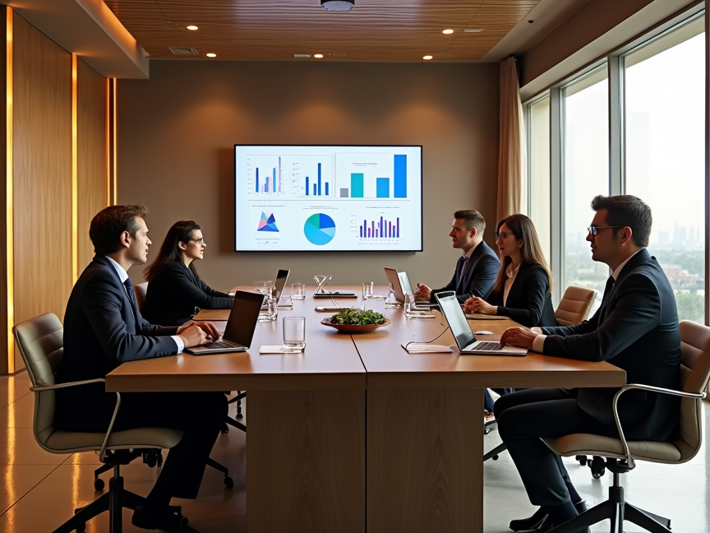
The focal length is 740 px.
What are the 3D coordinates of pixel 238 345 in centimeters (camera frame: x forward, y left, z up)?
(297, 46, -31)

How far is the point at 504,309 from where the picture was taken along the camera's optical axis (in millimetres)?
4189

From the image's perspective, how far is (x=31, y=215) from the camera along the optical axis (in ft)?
21.5

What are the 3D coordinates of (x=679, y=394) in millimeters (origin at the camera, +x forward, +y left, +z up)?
(2475, -1079, -425)

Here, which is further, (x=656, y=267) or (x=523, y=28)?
(x=523, y=28)

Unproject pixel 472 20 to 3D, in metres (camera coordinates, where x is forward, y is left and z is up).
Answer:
(6.90, -1.10, 2.30)

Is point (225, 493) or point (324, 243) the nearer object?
point (225, 493)

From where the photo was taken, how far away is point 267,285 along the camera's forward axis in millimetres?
4948

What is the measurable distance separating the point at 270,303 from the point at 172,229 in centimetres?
95

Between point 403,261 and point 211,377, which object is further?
point 403,261

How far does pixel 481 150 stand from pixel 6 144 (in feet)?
17.5

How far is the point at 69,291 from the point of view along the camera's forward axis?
7469mm

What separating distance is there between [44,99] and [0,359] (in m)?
2.37

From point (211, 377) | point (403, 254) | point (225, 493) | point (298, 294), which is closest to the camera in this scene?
point (211, 377)

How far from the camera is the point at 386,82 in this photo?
889 cm

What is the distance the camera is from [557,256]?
833cm

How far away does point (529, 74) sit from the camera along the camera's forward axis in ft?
27.5

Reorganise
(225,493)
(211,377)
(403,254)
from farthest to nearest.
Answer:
(403,254)
(225,493)
(211,377)

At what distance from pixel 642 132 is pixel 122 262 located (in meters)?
4.82

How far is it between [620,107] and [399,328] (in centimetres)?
415

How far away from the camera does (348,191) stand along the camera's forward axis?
890cm

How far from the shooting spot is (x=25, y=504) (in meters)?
3.32

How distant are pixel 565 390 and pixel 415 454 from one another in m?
0.81
